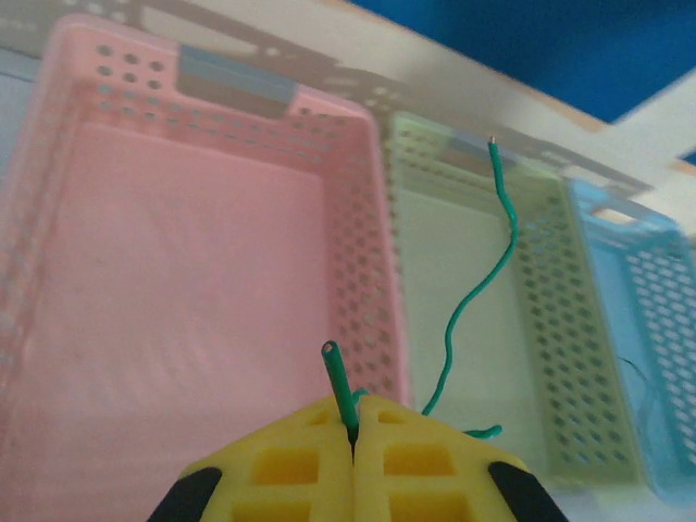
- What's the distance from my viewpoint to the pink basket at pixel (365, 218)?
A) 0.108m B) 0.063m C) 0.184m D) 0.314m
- D)
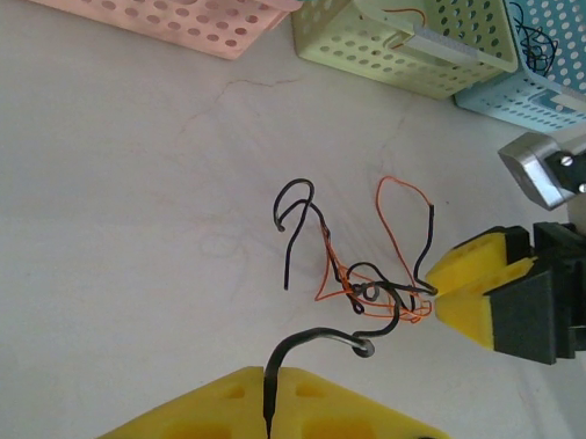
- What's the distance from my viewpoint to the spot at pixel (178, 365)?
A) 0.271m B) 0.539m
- A)
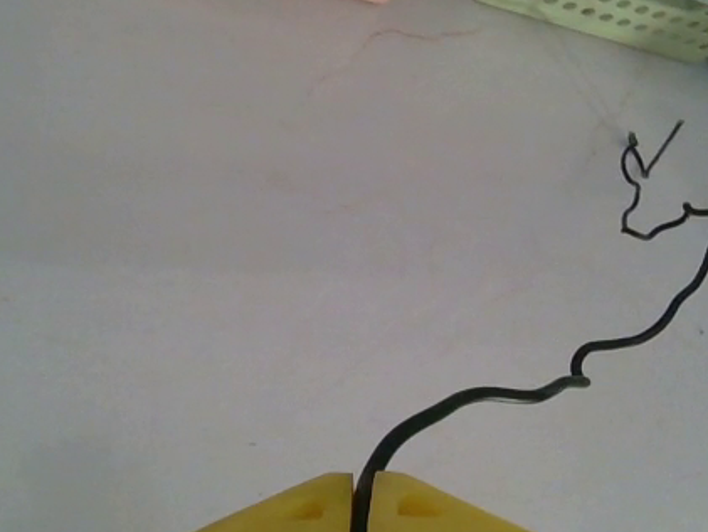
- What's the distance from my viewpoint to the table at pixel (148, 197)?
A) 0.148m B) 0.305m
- B)
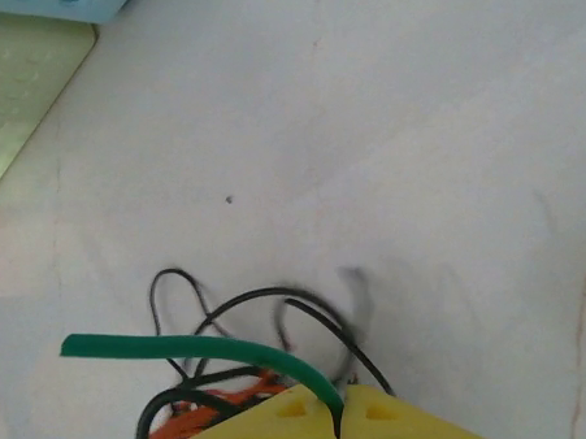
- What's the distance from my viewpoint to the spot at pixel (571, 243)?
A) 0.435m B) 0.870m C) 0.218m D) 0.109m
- D)
